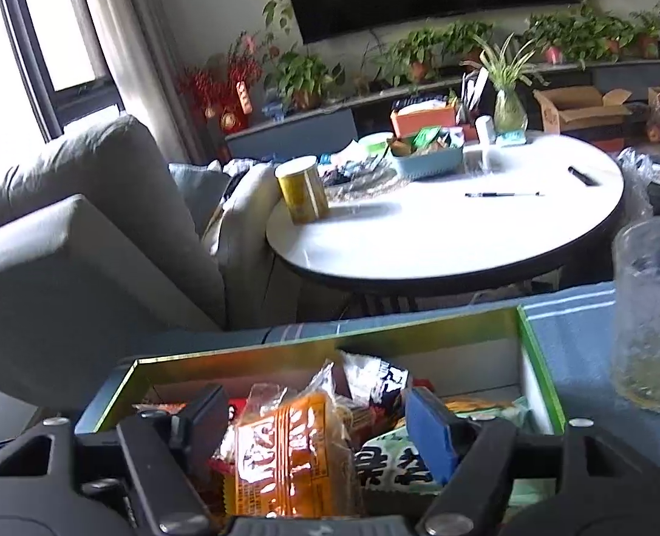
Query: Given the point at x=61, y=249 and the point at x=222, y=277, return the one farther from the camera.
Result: point at x=222, y=277
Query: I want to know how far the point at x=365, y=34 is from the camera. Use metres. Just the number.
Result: 2.162
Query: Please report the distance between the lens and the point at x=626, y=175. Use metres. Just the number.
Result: 0.769
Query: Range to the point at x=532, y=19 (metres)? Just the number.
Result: 1.992
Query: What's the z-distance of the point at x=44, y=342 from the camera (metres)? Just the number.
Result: 0.551
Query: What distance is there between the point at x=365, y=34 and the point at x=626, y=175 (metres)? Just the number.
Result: 1.788
